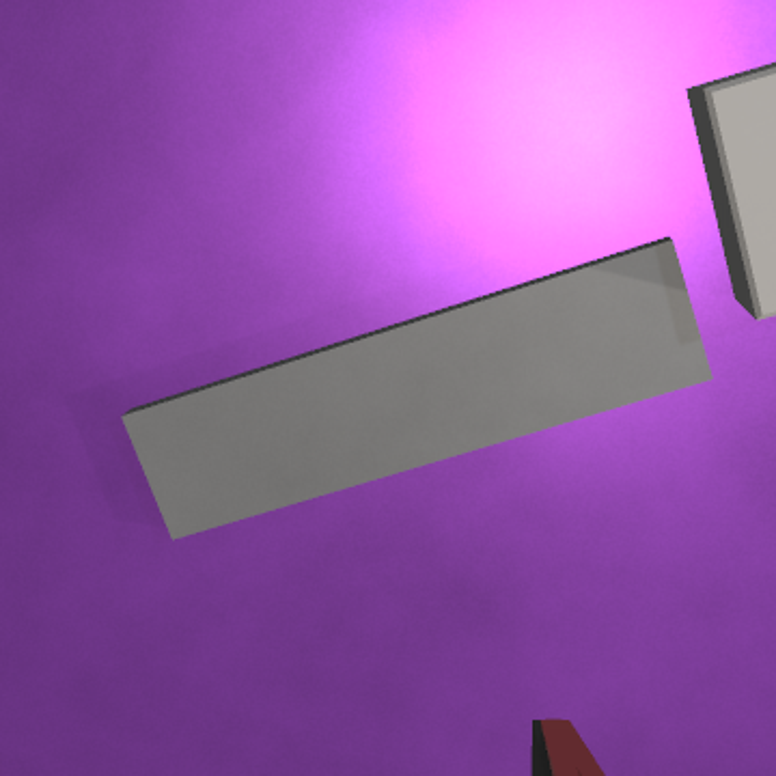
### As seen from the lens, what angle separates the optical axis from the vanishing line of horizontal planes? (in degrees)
74 deg

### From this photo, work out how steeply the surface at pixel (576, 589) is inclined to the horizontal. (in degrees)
0 deg

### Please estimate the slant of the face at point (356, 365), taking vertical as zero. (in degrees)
90 deg

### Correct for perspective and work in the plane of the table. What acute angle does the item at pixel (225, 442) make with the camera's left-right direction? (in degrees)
19 deg

